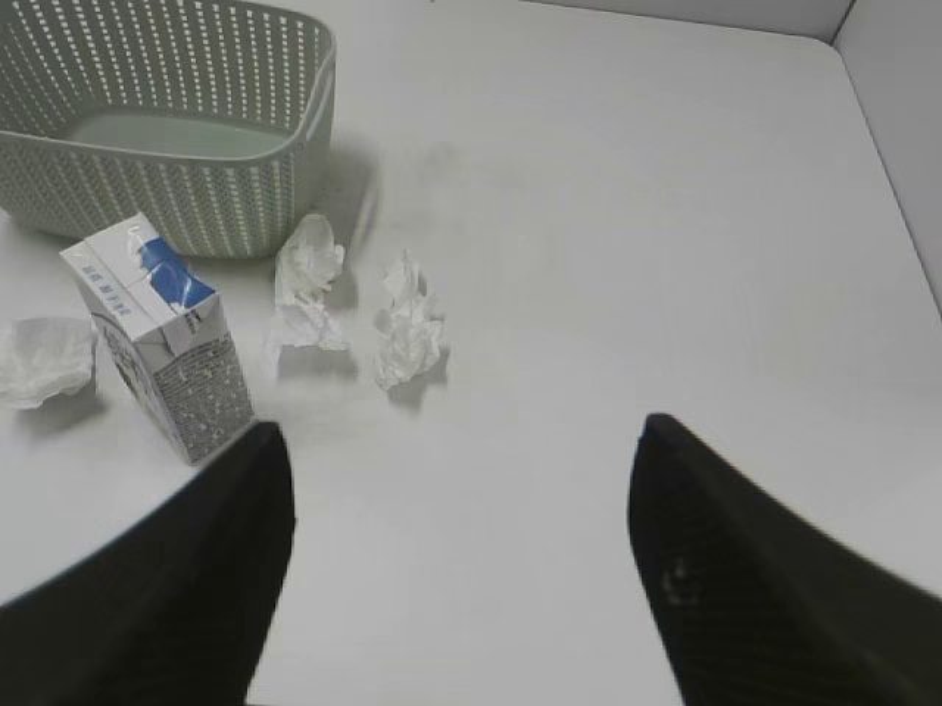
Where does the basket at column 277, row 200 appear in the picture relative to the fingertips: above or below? above
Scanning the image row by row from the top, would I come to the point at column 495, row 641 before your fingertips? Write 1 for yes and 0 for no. 0
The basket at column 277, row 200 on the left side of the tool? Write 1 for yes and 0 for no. 1
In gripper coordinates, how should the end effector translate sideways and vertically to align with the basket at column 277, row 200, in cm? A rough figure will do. left 10 centimetres, down 3 centimetres
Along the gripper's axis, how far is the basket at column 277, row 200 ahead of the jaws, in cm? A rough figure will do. around 29 centimetres
